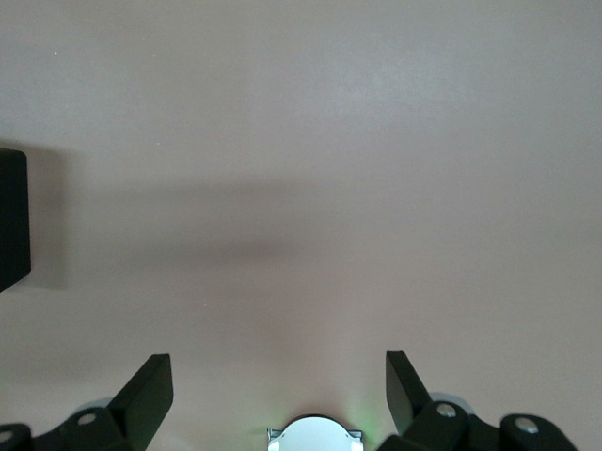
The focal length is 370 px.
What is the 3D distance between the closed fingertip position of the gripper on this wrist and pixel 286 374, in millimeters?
571

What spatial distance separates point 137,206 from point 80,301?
224mm

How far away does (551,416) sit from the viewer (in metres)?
0.690

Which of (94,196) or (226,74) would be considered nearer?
(226,74)

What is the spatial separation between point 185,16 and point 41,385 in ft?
2.439

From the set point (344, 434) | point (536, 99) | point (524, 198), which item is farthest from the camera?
point (344, 434)

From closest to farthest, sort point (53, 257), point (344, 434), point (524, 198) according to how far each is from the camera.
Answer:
point (524, 198) → point (53, 257) → point (344, 434)

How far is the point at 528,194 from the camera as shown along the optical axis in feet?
1.893

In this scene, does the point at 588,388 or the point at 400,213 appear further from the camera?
the point at 588,388

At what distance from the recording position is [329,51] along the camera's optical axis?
533 mm

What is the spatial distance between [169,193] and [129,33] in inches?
9.64

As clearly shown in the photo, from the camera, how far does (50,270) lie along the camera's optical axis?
0.650m

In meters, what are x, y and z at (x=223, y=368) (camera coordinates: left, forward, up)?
(0.153, 0.693, -0.271)

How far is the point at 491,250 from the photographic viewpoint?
605 mm

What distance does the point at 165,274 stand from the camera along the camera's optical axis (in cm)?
64.4

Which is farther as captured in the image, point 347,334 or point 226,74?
point 347,334

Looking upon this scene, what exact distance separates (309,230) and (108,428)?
20.37 inches

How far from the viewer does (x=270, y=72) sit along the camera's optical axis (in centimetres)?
54.5

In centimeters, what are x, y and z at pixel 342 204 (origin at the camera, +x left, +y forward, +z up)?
(-6.4, 59.6, 3.7)

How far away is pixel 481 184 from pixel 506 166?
0.151 feet

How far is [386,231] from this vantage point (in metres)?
0.605

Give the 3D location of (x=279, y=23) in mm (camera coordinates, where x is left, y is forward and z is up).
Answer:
(34, 526, 296)

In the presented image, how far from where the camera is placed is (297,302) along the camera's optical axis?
64.7 centimetres

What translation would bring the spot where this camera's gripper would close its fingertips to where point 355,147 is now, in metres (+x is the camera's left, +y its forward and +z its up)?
(-0.092, 0.406, 0.183)

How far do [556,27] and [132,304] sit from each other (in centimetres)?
80.9

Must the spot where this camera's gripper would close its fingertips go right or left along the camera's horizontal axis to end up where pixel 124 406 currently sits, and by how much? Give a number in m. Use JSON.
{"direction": "left", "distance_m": 0.045}

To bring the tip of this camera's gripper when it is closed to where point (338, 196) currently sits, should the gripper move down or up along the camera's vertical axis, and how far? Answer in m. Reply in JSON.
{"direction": "up", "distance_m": 0.109}
